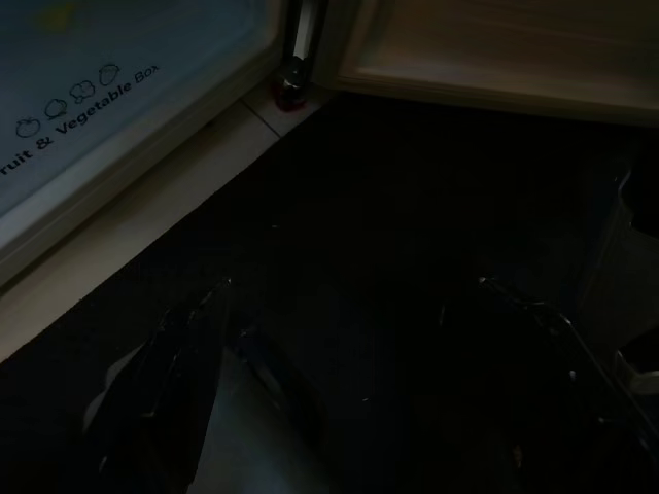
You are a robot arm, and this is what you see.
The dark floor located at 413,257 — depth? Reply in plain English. Close to 47.1 centimeters.
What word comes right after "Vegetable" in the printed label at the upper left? Box
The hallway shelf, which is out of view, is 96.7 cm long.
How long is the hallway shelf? 96.7 cm
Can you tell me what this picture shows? It is a very dim view of a dark surface with black gripper fingers reaching in from below, a pale panel with printed lettering at the upper left and a brownish panel at the upper right.
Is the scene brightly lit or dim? Very dim
